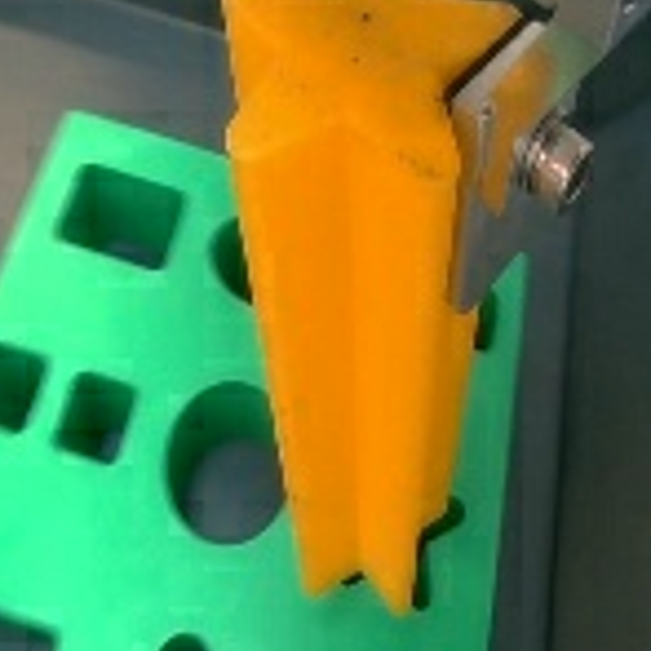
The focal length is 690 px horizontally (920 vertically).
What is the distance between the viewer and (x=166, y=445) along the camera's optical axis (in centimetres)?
28.6

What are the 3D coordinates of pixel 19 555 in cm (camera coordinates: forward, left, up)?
(26.8, 11.5, -6.6)

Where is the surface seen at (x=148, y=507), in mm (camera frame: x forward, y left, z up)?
(276, 69, -54)

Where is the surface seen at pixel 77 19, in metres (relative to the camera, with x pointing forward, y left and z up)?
(0.434, 0.152, 0.141)

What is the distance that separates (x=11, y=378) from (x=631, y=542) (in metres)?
0.278

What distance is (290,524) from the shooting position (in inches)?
10.80

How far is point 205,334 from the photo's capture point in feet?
0.997

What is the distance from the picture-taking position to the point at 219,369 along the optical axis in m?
0.298

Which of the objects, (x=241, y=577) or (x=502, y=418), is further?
(x=502, y=418)

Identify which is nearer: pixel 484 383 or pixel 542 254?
pixel 484 383

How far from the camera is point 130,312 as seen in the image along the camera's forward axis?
306mm

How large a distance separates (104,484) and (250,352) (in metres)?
0.071

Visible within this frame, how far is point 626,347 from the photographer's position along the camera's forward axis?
33.5cm

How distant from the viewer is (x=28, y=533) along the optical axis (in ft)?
0.888

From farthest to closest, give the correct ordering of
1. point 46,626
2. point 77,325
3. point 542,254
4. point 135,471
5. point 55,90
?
point 55,90 > point 542,254 > point 77,325 > point 135,471 > point 46,626

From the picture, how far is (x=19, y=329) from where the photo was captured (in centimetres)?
30.1

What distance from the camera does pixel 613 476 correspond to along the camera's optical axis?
1.027 feet

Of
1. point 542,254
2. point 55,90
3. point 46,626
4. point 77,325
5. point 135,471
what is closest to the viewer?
point 46,626

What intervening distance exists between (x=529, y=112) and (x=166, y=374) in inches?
8.41

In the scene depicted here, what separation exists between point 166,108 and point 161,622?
237mm

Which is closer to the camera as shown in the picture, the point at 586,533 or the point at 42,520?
the point at 42,520

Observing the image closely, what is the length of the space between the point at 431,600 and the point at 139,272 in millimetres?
165

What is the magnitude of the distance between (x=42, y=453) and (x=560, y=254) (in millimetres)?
276
